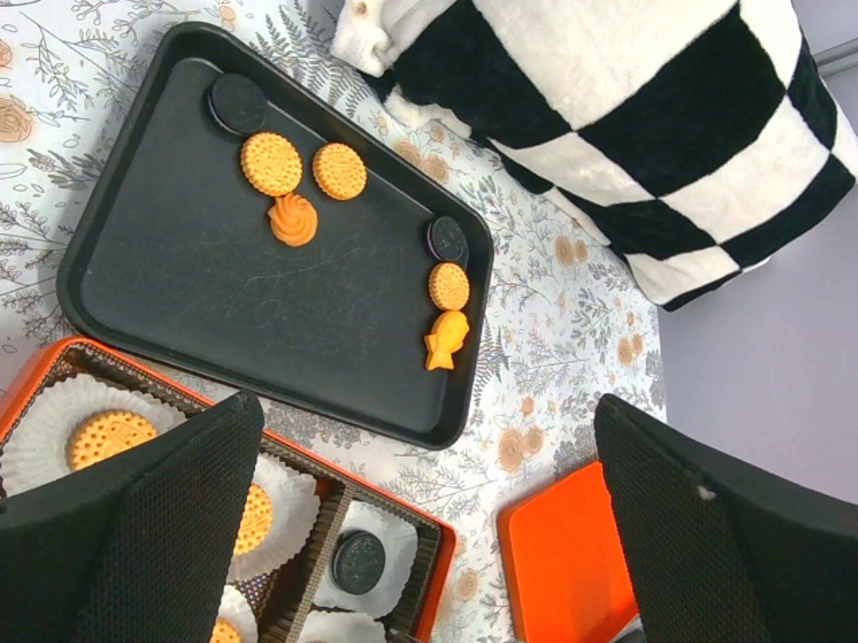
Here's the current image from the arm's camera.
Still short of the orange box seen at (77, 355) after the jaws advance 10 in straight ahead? no
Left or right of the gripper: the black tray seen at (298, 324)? To center on the black tray, the arm must translate left.
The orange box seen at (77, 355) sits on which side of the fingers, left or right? Relative to my fingers, the orange box seen at (77, 355) is on my left.
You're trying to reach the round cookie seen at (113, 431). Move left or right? Compared with the jaws, the round cookie seen at (113, 431) is off to the left.
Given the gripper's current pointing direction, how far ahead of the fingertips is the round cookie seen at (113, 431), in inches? Looking down the gripper's axis, the fingertips are behind the round cookie seen at (113, 431) by 3 in.
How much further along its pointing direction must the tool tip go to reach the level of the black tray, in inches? The along-axis distance from the fingertips to the black tray works out to 8 in.
